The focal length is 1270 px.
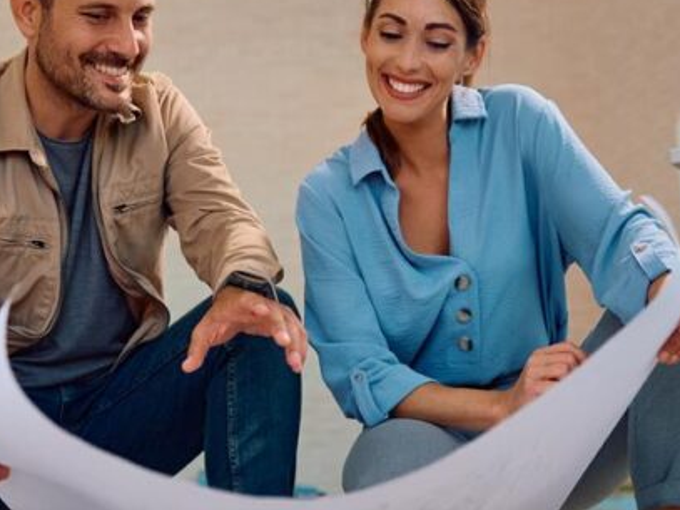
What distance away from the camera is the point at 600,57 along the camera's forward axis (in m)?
8.20

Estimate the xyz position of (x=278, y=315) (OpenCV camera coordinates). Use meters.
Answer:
(-0.07, 0.07, 1.46)

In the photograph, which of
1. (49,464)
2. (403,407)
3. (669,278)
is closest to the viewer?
(49,464)

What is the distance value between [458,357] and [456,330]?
0.12ft

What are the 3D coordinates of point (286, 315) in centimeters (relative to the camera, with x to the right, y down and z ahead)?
(-6, 7, 148)

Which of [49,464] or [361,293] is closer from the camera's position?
[49,464]

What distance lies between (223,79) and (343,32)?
0.83 meters

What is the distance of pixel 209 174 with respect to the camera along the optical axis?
171cm

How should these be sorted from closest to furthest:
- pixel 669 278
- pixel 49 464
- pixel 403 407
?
pixel 49 464
pixel 669 278
pixel 403 407

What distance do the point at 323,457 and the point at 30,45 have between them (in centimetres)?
616

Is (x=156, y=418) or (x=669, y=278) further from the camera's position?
(x=156, y=418)

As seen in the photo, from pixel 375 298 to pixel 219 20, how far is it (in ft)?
21.1

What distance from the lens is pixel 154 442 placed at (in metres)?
1.68

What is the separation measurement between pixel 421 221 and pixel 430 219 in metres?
0.01

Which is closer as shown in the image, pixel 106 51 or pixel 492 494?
pixel 492 494

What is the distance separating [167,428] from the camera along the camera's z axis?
167 centimetres

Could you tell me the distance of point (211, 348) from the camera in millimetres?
1582

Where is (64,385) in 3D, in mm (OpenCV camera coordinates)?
(-369, 174, 1676)

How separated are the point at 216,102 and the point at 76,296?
6240 millimetres

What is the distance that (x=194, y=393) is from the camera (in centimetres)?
164

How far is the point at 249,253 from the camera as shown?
1.53 meters

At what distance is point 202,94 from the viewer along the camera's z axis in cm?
783

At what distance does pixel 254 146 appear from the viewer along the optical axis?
783cm
